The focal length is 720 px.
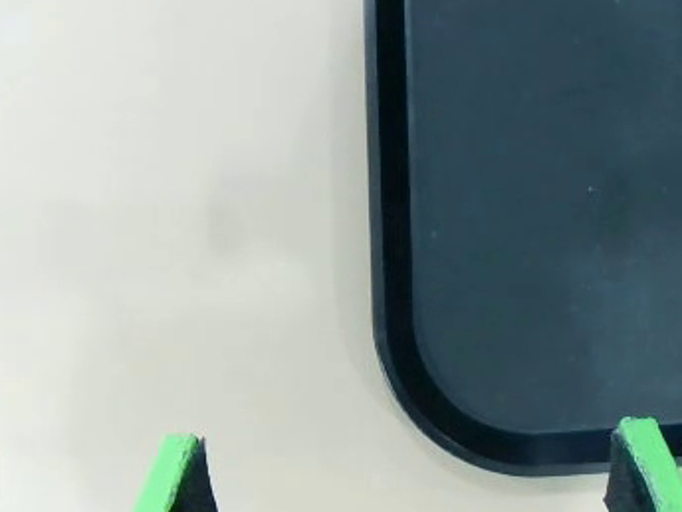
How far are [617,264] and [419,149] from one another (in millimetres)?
87

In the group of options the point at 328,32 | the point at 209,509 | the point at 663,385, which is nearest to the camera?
the point at 209,509

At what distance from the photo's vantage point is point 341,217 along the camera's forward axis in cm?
27.5

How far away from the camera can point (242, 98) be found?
0.919 ft

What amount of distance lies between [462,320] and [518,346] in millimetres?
23

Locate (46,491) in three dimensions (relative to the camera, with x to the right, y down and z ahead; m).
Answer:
(-0.133, 0.104, 0.292)

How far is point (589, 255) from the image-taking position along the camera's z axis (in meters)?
0.257

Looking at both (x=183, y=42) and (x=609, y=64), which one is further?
(x=183, y=42)

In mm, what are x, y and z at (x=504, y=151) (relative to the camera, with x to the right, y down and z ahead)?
(61, -39, 261)

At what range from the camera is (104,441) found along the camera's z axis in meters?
0.288

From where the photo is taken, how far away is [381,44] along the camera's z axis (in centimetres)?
25.9

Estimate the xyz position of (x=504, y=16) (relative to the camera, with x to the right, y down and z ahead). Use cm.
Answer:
(6.2, -9.3, 26.2)

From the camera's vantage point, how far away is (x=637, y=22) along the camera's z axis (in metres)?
0.254

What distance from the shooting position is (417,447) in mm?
270

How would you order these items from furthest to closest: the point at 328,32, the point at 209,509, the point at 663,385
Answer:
the point at 328,32
the point at 663,385
the point at 209,509

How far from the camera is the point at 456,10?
0.264m

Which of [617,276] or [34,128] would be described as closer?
[617,276]

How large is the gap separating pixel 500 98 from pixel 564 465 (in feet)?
0.459

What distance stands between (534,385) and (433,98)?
115 mm

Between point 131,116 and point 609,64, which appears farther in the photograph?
point 131,116

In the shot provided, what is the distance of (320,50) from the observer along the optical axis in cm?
27.6

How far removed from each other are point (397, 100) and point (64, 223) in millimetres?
148

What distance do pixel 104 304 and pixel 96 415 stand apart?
0.155ft
